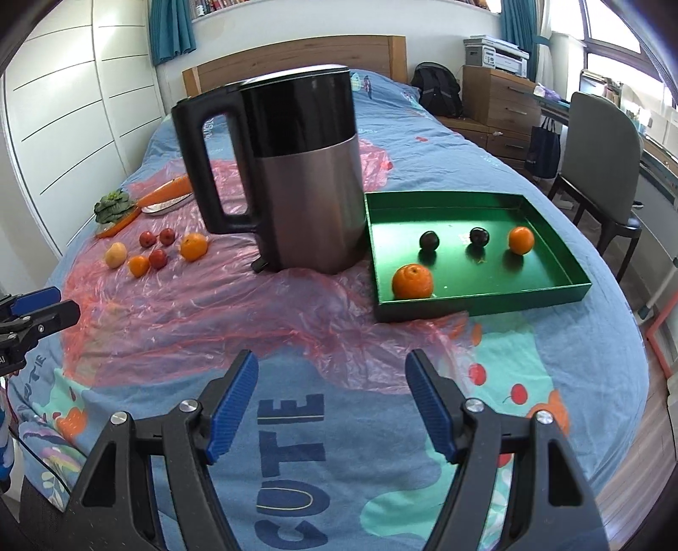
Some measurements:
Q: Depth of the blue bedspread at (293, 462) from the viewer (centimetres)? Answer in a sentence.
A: The range from the camera to the blue bedspread at (293, 462) is 17.6 centimetres.
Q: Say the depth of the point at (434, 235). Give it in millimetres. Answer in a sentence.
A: The distance between the lens and the point at (434, 235) is 307 millimetres.
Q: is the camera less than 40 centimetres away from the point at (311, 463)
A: Yes
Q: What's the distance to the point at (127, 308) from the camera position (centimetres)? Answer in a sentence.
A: From the viewpoint of this photo, the point at (127, 308) is 30.6 centimetres away.
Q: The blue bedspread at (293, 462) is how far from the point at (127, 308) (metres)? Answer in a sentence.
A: A straight line from the point at (127, 308) to the blue bedspread at (293, 462) would be 0.325 metres long.
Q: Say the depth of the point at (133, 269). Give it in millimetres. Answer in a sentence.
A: The point at (133, 269) has a depth from the camera of 348 millimetres.
